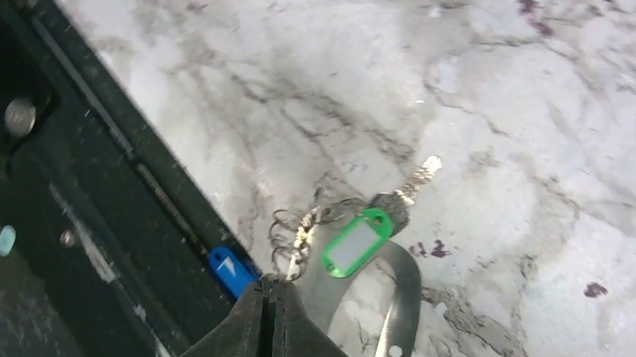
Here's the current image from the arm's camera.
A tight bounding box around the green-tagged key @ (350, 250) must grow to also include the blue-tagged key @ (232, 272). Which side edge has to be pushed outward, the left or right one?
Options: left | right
left
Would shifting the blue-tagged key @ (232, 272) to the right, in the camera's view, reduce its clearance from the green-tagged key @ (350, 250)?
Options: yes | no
yes
